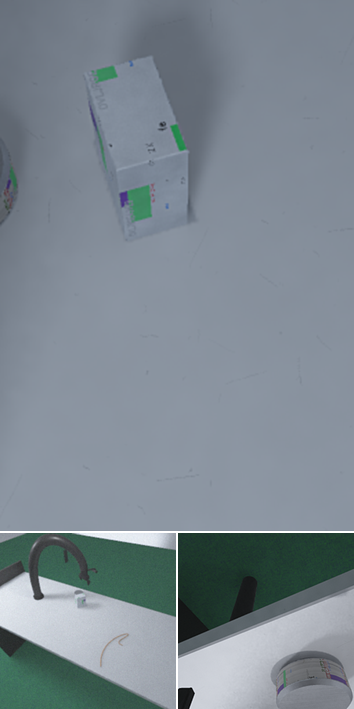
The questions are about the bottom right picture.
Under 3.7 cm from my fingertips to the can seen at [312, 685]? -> No.
